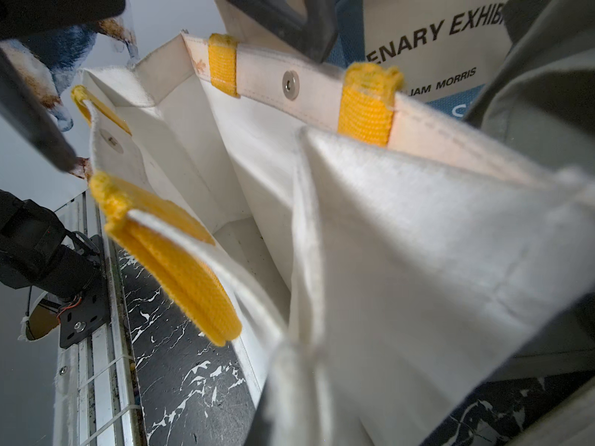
(1) How far does the arm still need to advance before the fingertips are even with the metal snap at <290, 79>? No need to be exact.
Solution: about 10 cm
(2) Calculate the tool-frame translation, excluding approach, that aligns the gripper with the metal snap at <290, 79>. No need to be exact.
Solution: 0 cm left and 9 cm up
